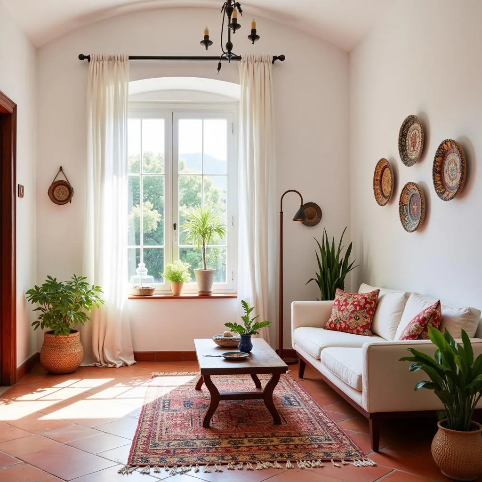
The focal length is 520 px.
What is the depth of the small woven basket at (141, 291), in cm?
530.1
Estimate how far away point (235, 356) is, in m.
3.54
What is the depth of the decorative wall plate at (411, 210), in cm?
403.9
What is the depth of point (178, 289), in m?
5.35
